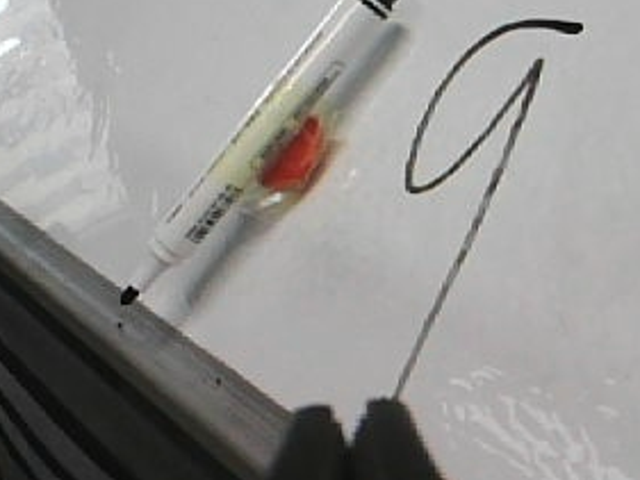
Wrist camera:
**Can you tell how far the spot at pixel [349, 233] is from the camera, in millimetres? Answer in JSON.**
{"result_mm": 347}

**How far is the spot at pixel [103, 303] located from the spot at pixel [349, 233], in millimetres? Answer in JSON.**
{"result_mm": 125}

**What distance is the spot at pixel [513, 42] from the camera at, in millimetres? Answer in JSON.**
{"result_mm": 328}

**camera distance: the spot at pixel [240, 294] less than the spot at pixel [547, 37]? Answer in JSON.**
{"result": false}

